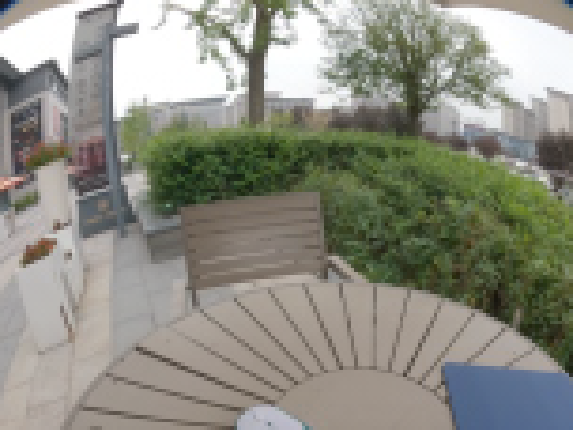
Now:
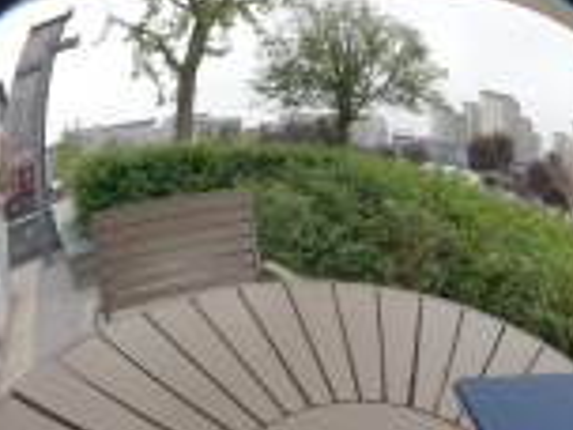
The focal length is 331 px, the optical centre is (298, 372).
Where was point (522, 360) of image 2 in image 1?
[508, 356]
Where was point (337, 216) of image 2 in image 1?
[403, 210]
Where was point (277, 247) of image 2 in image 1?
[345, 235]
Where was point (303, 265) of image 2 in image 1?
[370, 254]
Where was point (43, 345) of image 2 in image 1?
[120, 311]
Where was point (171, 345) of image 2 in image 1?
[255, 323]
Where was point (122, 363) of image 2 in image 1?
[221, 333]
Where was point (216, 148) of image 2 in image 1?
[289, 136]
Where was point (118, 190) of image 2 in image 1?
[194, 172]
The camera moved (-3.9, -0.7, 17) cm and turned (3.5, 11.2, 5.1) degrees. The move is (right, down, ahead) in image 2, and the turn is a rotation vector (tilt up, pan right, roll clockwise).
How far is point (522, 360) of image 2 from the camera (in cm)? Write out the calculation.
In image 1: (508, 356)
Lens distortion: too large to triangulate
Depth by eye ~ 35.2 cm
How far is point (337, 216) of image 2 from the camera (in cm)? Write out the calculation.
In image 1: (403, 210)
Lens distortion: too large to triangulate
Depth by eye ~ 211.7 cm
